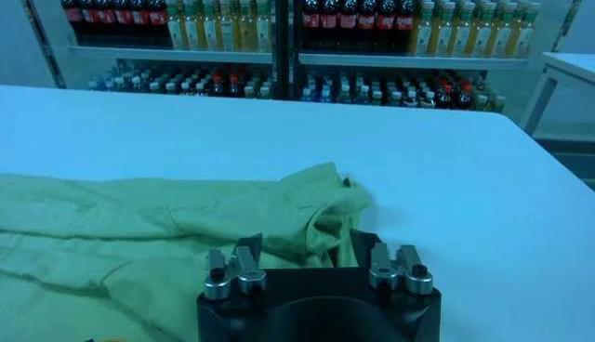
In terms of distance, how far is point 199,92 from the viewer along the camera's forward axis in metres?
1.24

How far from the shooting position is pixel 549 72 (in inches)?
36.54

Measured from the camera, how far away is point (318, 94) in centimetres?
122.5
